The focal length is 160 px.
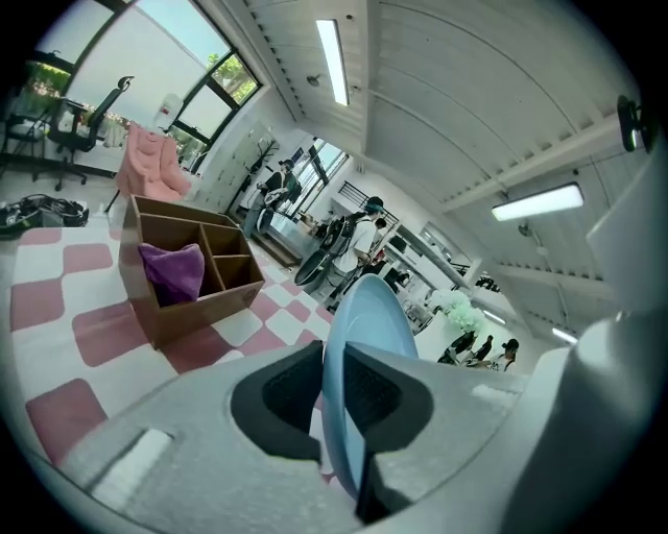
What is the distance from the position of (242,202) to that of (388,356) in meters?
3.515

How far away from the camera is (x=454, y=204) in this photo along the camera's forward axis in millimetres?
2179

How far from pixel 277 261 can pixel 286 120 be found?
3.099 meters

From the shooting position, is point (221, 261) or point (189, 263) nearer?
point (189, 263)

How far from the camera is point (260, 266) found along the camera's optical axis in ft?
1.549

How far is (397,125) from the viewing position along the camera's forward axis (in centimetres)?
173.0

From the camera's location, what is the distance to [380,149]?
2475 millimetres

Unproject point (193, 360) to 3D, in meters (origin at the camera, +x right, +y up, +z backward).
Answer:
(-0.166, -0.117, -0.141)

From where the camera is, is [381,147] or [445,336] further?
[381,147]

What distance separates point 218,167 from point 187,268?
3000 millimetres

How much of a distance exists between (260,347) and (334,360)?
0.643 feet

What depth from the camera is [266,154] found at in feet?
8.096

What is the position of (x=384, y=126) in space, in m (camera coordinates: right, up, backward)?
(0.853, 2.135, -1.895)

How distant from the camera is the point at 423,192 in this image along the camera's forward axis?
2.641 metres

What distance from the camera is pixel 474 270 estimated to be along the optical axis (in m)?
2.602

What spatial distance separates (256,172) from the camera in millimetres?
2546

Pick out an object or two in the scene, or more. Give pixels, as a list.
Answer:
- blue plate (368, 318)

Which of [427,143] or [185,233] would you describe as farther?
[427,143]
